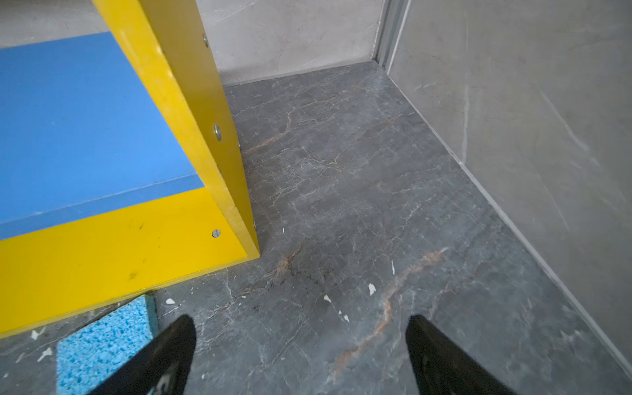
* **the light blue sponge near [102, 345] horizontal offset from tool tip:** Left by 6.9 in
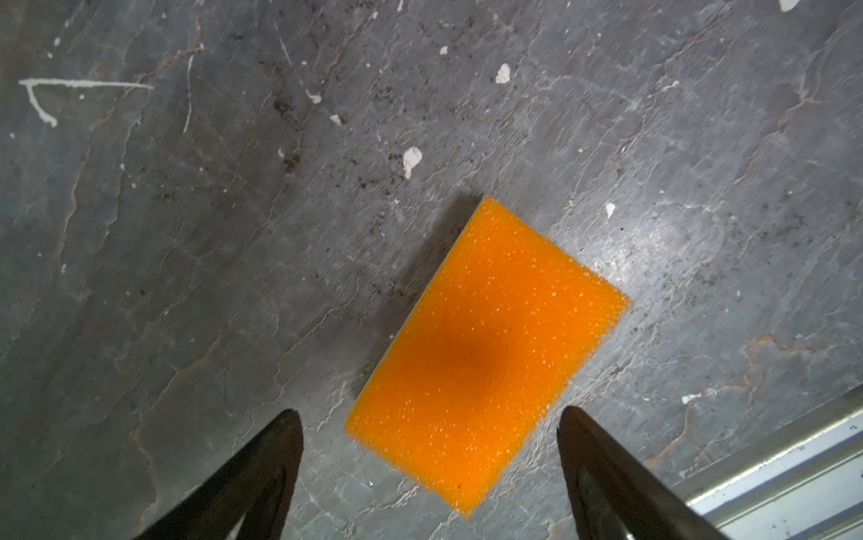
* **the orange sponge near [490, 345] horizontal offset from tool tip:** Right by 1.0 in
